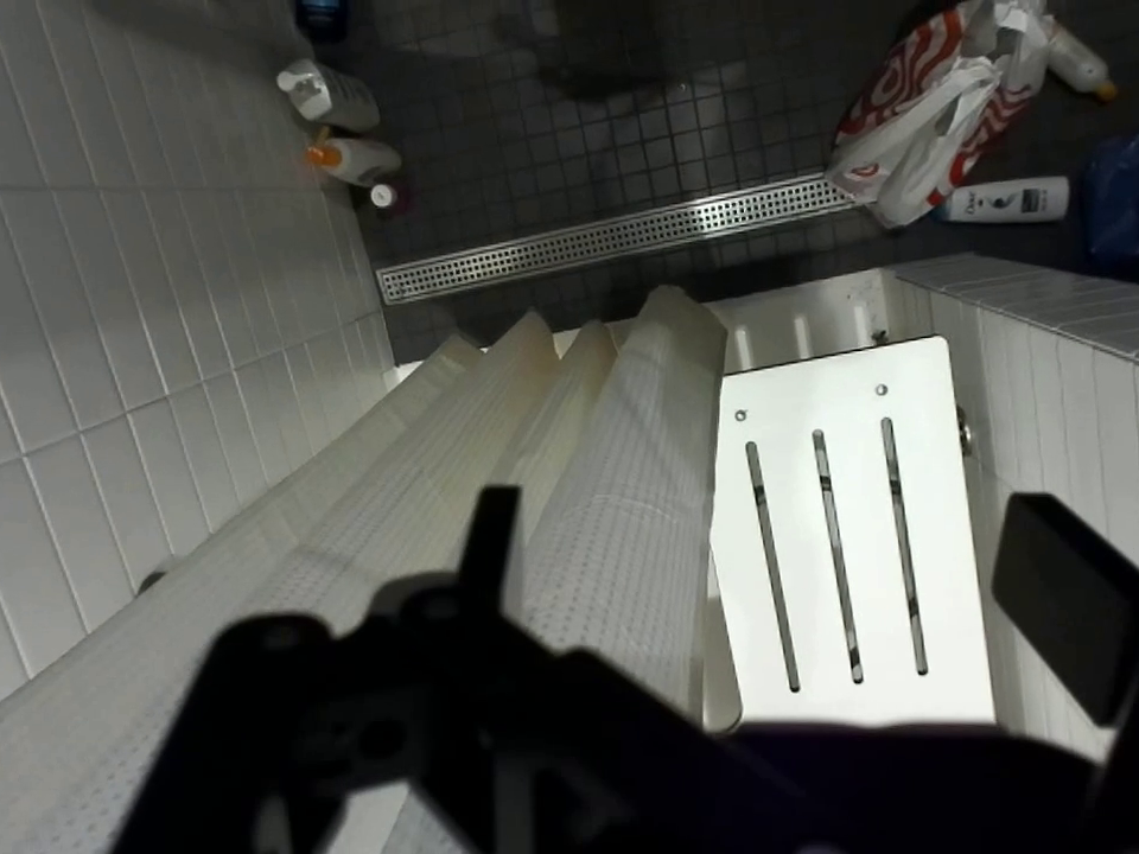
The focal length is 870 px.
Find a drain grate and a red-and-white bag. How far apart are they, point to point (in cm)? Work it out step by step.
Drain grate: pixel (613, 242), depth: about 161.9 cm
Red-and-white bag: pixel (916, 108), depth: about 123.2 cm
Gap in the image plane: about 43.7 cm
Depth gap = 161.9 - 123.2 = 38.7 cm
Total distance = sqrt(gap in the image plane^2 + depth gap^2) = sqrt(43.7^2 + 38.7^2) = 58.4 cm
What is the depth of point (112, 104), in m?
0.983
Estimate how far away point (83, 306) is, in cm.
88.3
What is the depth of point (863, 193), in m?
1.489
